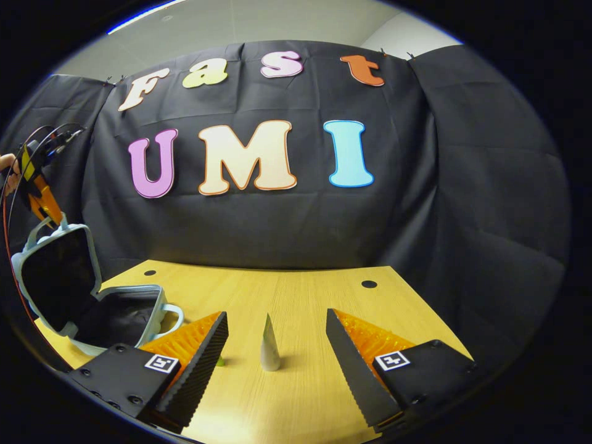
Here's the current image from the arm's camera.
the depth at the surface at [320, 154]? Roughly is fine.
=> about 69 cm
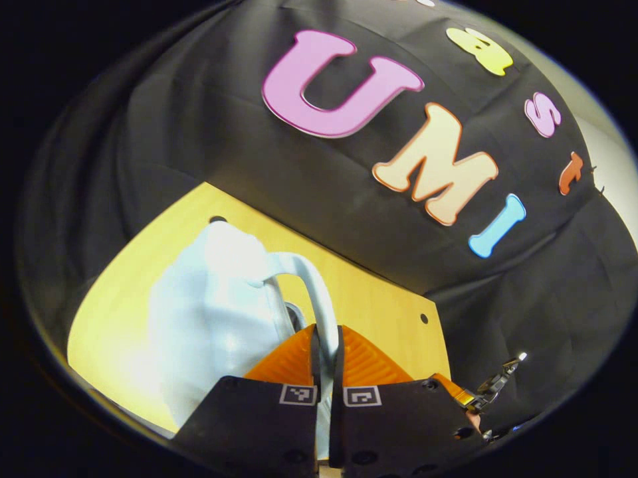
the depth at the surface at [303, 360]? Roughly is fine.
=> about 9 cm
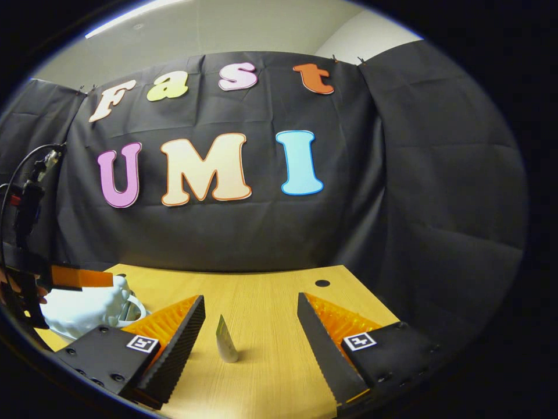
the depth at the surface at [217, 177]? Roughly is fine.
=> about 68 cm
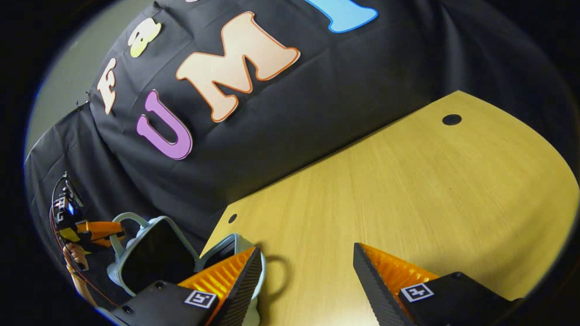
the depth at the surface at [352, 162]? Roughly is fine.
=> about 50 cm
